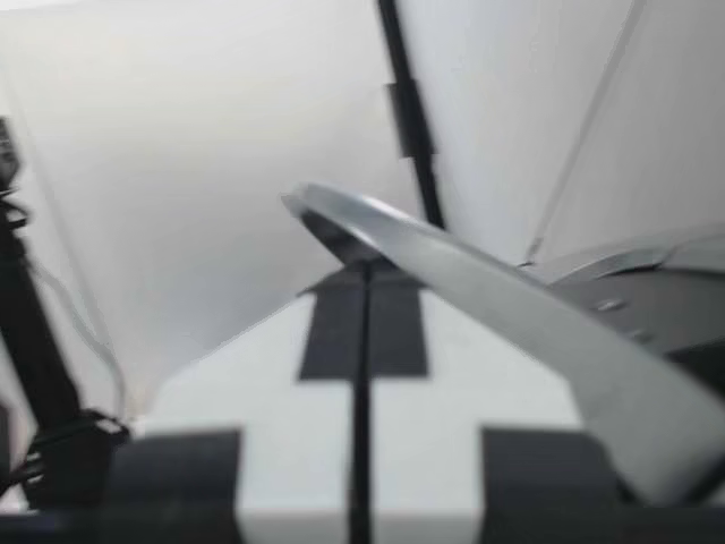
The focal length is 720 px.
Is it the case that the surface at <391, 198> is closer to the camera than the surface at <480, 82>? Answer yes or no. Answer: no
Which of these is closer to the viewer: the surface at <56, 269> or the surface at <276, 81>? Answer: surface at <276, 81>
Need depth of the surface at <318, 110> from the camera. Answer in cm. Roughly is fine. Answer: 74
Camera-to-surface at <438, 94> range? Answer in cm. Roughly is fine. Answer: 66
